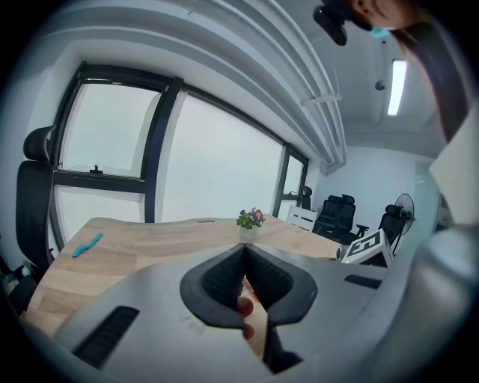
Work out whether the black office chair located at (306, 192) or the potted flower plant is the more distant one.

In terms of distance to the camera, between the black office chair located at (306, 192) and the potted flower plant the larger belongs to the black office chair.

